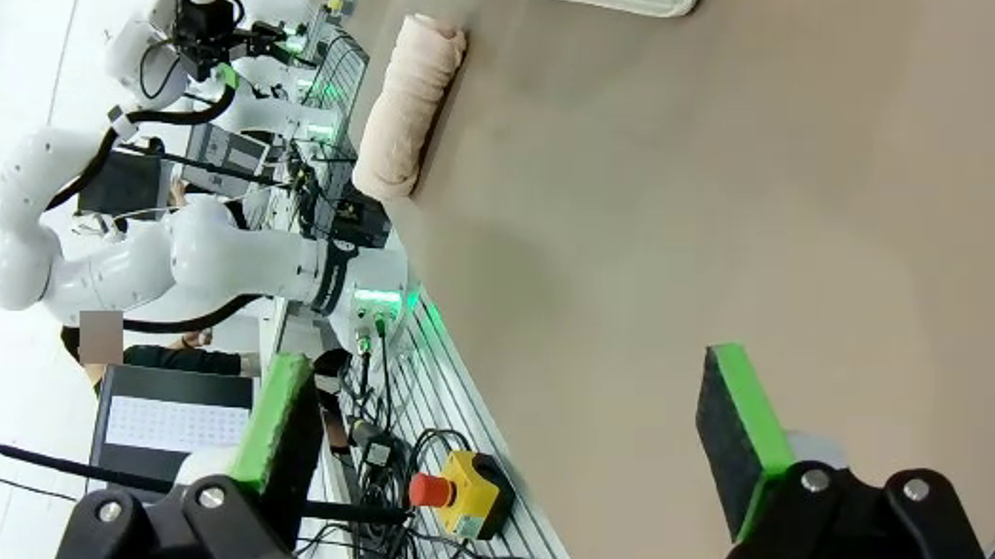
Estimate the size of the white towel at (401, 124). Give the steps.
True span ≈ 21.4 cm
Edge pixels: (374, 198), (439, 22)
Span in the image = √((439 - 374)² + (198 - 22)²) = 188 px
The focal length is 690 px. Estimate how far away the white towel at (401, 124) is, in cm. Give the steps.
Distance from the camera = focal length × true span / span in the image = 690 × 21.4 / 188 = 78.5 cm
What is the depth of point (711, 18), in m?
0.402
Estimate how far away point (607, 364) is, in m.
0.407
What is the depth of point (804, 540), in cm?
7.8
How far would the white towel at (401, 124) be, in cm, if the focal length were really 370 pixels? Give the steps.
Distance from the camera = focal length × true span / span in the image = 370 × 21.4 / 188 = 42.1 cm
